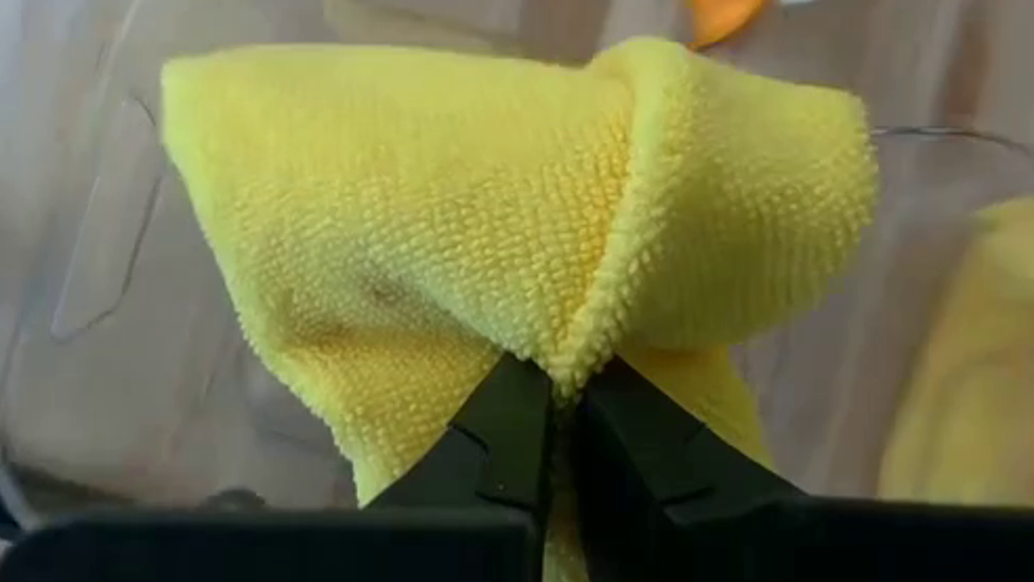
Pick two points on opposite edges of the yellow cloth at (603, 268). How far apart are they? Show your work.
Actual size ≈ 8.6 cm
Edge pixels: (226, 275), (841, 265)
Size in the image = √((841 − 226)² + (275 − 265)²) = 615 px
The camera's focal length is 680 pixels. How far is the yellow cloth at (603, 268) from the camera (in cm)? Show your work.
Depth = focal length × actual size / size in the image = 680 × 8.6 / 615 = 9.5 cm
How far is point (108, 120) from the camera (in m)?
0.291
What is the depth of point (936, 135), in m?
0.264
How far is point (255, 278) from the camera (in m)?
0.097
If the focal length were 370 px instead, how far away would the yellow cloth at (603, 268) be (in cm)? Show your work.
Depth = focal length × actual size / size in the image = 370 × 8.6 / 615 = 5.2 cm
